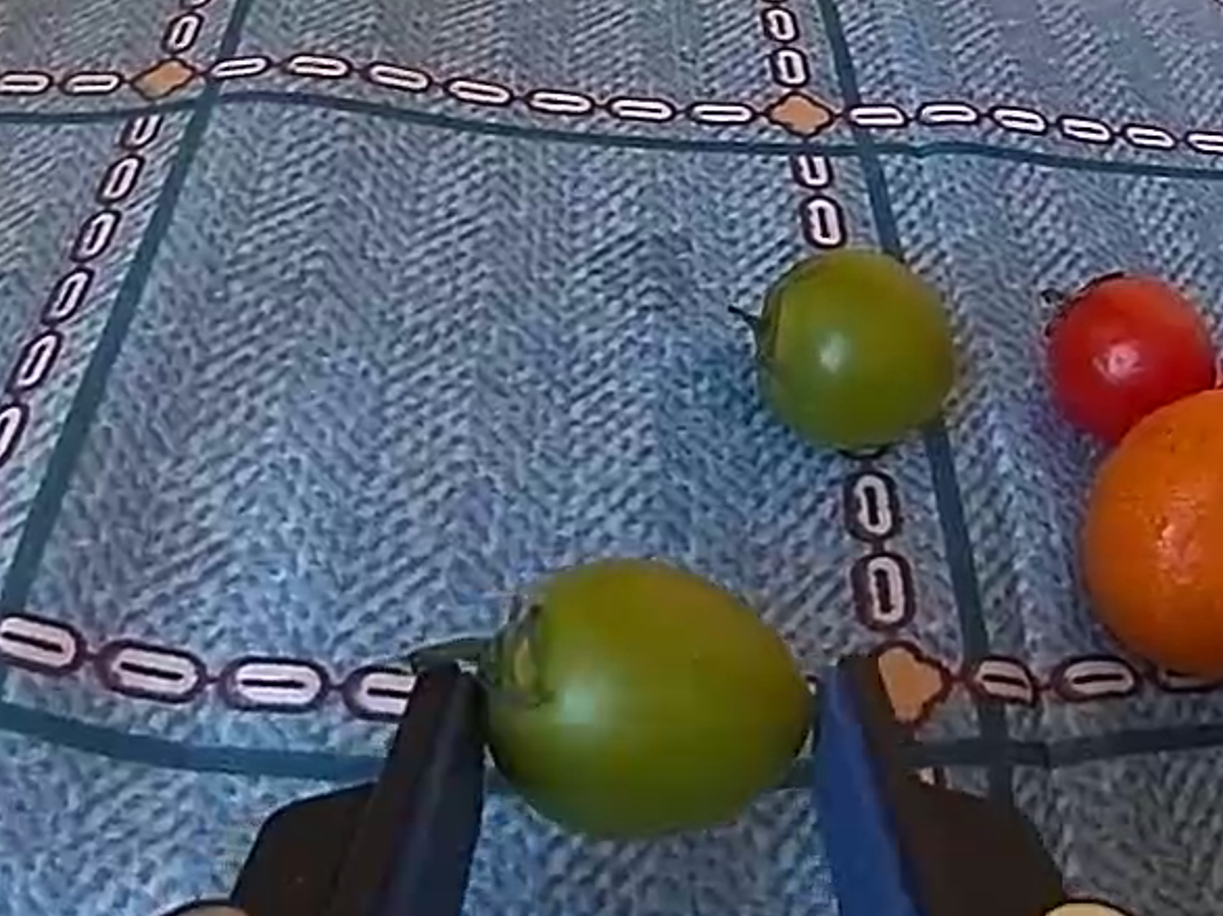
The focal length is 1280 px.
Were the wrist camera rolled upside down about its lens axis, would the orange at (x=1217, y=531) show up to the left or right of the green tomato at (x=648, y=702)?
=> Left.
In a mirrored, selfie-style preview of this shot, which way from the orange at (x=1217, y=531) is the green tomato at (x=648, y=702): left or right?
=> Right.
